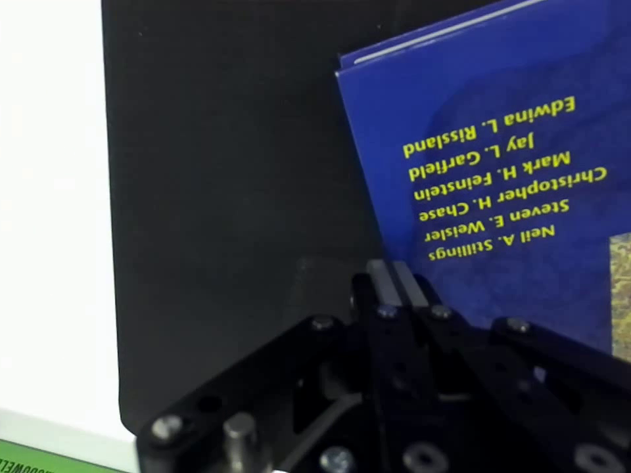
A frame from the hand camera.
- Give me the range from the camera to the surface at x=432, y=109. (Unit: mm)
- around 144 mm
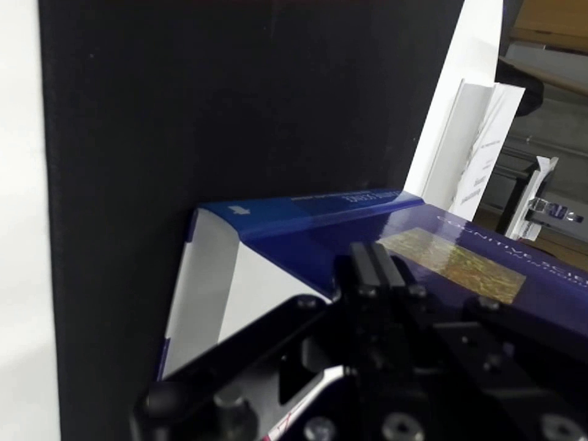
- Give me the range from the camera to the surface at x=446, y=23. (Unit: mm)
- around 373 mm
